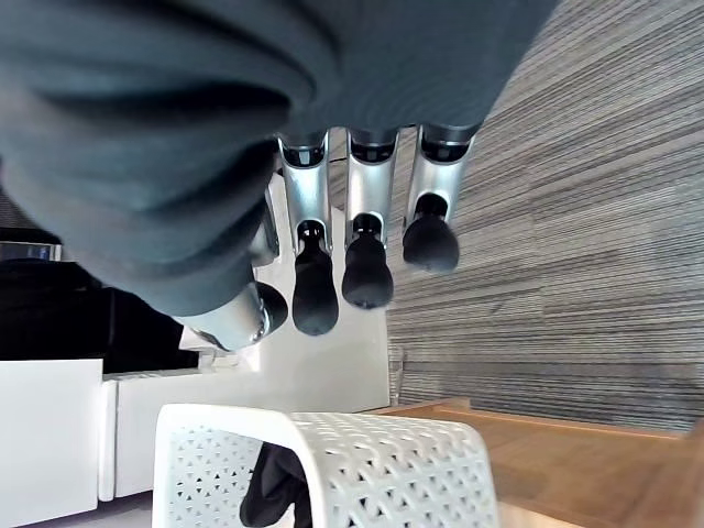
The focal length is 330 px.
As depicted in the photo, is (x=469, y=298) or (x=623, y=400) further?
(x=469, y=298)

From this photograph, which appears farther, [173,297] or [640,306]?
[640,306]

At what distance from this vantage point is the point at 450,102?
0.07 metres

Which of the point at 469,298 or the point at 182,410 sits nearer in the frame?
the point at 182,410

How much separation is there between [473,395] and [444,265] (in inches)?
24.10

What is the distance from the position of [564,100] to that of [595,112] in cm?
5.5

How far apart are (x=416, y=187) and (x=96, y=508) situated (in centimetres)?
59.3

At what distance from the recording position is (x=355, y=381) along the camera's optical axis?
0.77 m

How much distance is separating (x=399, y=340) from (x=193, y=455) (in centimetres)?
52.1

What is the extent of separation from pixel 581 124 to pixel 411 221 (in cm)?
57.2

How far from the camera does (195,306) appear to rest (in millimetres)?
72

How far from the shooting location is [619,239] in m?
0.47

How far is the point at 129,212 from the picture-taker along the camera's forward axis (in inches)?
1.93

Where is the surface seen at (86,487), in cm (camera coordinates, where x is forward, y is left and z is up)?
(42.1, 33.5, -27.3)

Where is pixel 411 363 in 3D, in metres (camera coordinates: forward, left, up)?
(0.753, -0.153, -0.197)

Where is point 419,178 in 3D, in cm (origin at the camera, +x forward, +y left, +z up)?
(11.7, -2.6, 3.5)

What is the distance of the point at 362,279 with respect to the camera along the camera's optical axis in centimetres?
11.6

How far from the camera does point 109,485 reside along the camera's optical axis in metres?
0.43

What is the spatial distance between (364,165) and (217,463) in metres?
0.37

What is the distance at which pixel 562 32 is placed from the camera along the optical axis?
545 millimetres

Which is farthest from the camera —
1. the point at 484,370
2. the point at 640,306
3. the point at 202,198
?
the point at 484,370

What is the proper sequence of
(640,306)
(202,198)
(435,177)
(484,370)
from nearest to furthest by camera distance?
(202,198), (435,177), (640,306), (484,370)

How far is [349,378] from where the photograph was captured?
0.75m
